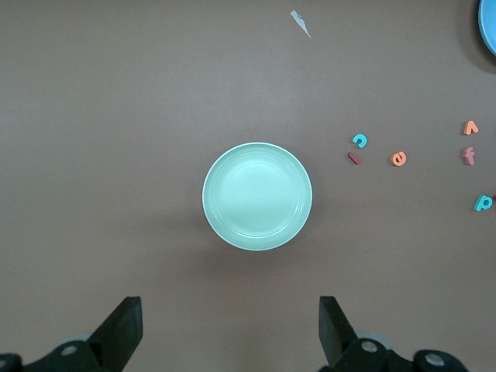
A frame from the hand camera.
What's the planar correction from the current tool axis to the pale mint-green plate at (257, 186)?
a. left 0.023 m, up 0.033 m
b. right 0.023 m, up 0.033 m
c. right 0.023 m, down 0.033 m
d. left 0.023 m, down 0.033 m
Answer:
b.
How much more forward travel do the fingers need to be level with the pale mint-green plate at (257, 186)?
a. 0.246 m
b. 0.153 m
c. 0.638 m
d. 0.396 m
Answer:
d.
